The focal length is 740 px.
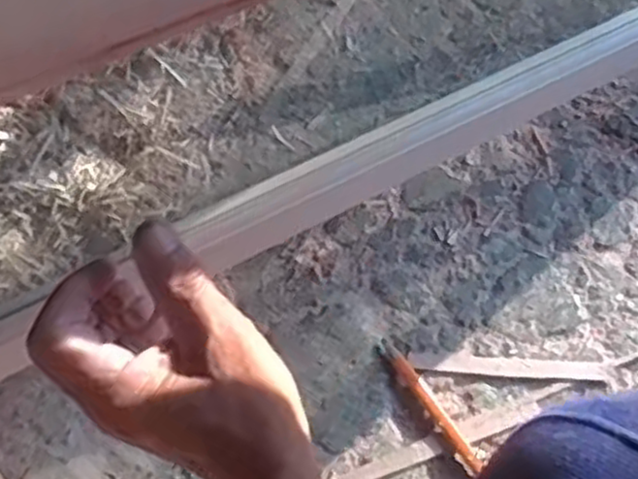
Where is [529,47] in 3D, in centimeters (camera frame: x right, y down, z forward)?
(20.9, -19.0, 70.3)

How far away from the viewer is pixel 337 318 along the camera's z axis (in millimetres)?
619

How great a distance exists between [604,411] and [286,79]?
1.688 ft

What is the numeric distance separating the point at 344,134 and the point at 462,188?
0.118 meters

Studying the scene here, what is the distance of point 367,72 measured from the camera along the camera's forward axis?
692 mm

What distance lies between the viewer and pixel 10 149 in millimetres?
598

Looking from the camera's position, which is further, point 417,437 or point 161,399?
point 417,437

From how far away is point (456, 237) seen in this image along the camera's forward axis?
0.645m

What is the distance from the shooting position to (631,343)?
0.612 meters

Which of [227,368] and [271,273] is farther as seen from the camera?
[271,273]

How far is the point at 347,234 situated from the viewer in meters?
0.642

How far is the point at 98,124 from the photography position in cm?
62.2

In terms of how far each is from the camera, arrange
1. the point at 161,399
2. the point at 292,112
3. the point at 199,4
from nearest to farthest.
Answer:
the point at 199,4 → the point at 161,399 → the point at 292,112

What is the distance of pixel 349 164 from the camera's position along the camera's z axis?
53.9 centimetres

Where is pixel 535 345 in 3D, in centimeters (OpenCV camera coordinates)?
(17.7, 8.4, 61.3)

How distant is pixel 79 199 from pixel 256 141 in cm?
16.0

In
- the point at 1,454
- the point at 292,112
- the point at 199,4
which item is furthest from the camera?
the point at 292,112

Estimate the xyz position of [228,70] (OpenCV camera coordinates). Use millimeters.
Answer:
(-84, -158, 672)

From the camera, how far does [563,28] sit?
2.308ft

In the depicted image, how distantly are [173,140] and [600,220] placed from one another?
385 millimetres

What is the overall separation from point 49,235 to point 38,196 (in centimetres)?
3.4

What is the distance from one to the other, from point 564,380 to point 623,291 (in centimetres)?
9.9

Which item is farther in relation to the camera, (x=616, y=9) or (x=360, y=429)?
(x=616, y=9)
